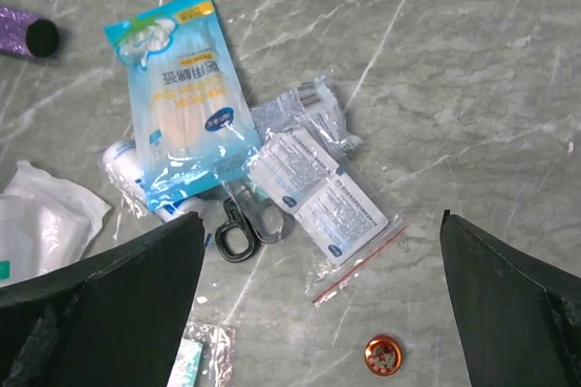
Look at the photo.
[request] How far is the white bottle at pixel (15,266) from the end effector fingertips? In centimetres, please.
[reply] 29.4
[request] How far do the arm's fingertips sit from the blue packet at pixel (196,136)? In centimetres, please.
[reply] 19.0
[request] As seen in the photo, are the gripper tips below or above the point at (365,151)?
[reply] below
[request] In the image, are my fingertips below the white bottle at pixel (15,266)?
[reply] no
